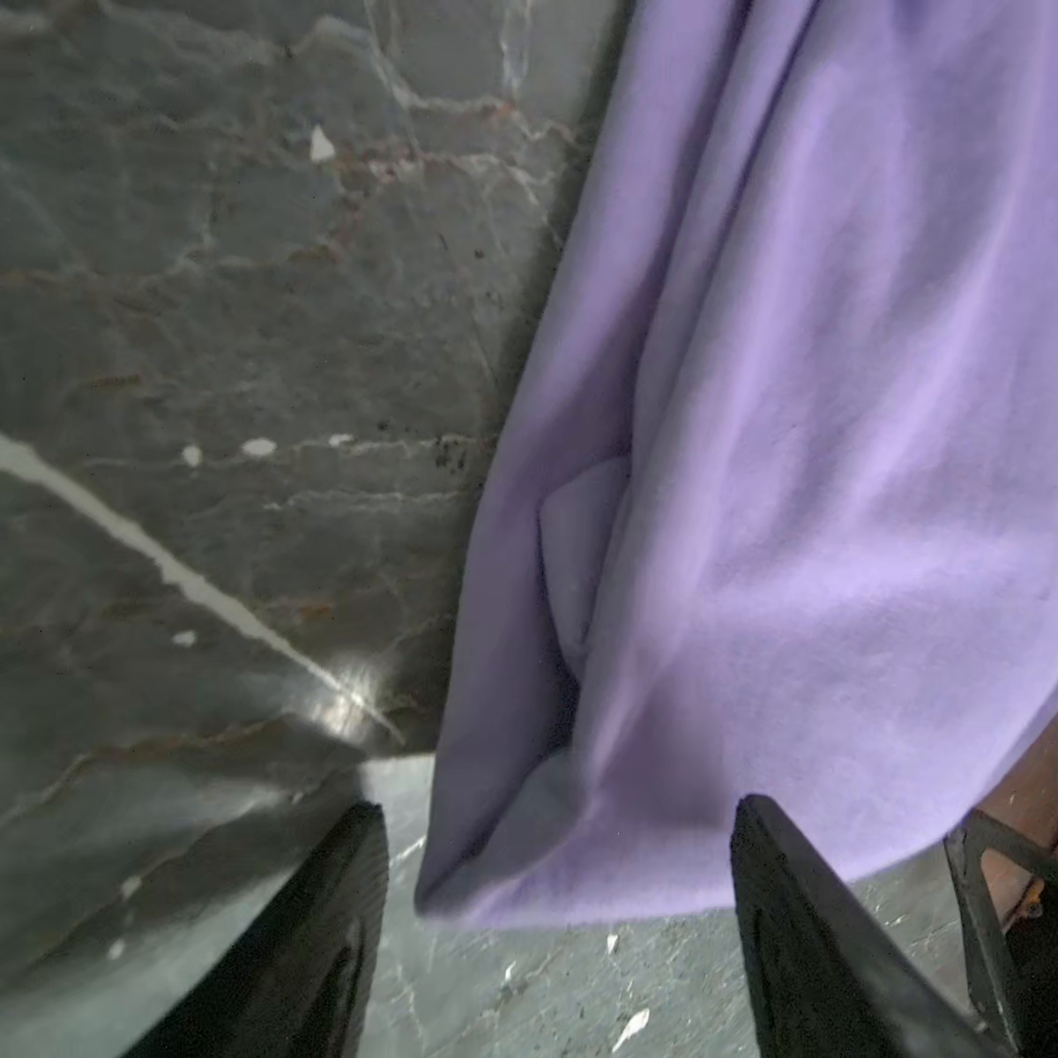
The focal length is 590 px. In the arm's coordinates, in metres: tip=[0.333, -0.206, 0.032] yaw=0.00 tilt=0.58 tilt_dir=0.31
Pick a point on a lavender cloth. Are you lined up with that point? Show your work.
Lavender cloth: pixel (936, 258)
Where the gripper would land: (541, 828)
Gap right in the image ≈ 0.069 m
Gap up in the image ≈ 0.084 m
Image right, in the arm's axes = (cos(yaw), sin(yaw)) = (cos(0.00), sin(0.00)) = (1.000, 0.000)
Image up, in the arm's axes = (-sin(yaw), cos(yaw)) = (0.000, 1.000)
Move = gap right * image right + gap up * image up = 0.069 * (1.000, 0.000) + 0.084 * (0.000, 1.000) = (0.069, 0.084) m
Goal = tip + move = (0.333, -0.206) + (0.069, 0.084) = (0.402, -0.122) m
Length of the move = sqrt(0.069^2 + 0.084^2) = 0.109 m
Lined up (within 0.02 m)? 0.109 >= 0.02, so no
